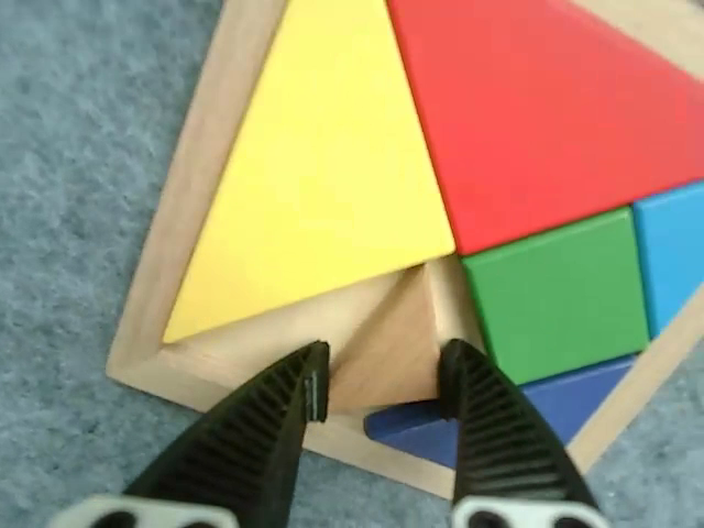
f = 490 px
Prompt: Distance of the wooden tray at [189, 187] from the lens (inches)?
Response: 3.9 inches

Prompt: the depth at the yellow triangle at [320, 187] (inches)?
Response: 3.9 inches

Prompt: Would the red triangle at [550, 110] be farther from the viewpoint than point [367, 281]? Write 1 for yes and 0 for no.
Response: 0

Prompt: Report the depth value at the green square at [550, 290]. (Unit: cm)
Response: 10.8 centimetres

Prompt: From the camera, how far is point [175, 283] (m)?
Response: 0.107 metres

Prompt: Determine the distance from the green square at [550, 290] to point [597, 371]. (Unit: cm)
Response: 2.6 centimetres

